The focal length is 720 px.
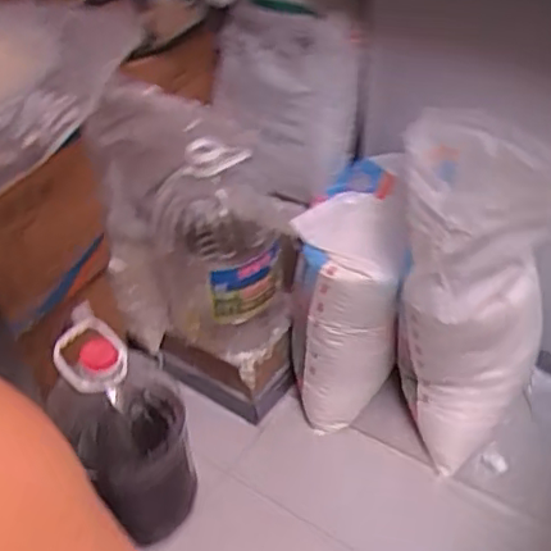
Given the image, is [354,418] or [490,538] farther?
[354,418]

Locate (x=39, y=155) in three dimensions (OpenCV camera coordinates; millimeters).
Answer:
(-364, -184, 1117)

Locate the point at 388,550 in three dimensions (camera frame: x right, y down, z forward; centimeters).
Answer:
(25.1, 61.0, 158.3)

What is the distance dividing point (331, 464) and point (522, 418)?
18.61 inches

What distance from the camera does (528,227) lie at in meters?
1.26

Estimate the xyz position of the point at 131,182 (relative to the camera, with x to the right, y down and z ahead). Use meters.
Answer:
(-0.330, -0.212, 1.656)

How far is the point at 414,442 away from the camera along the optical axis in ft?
5.69

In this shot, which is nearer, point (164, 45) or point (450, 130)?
point (450, 130)

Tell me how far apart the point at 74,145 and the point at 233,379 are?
2.306ft

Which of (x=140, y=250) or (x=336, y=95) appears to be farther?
(x=140, y=250)

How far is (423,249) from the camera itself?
1331mm

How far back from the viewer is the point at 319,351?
1643 mm

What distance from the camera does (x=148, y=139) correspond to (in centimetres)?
152.7

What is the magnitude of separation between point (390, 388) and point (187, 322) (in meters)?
0.53

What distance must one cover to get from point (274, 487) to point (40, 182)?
0.87m

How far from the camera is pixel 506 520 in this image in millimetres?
1617

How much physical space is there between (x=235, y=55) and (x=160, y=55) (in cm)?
20.7

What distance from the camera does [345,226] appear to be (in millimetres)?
1609

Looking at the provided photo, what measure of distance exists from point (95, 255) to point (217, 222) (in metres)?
0.28

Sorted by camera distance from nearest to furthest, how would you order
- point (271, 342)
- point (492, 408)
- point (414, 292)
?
1. point (414, 292)
2. point (492, 408)
3. point (271, 342)

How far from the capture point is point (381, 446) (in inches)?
68.23

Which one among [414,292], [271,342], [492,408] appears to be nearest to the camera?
[414,292]

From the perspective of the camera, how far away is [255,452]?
1.75m
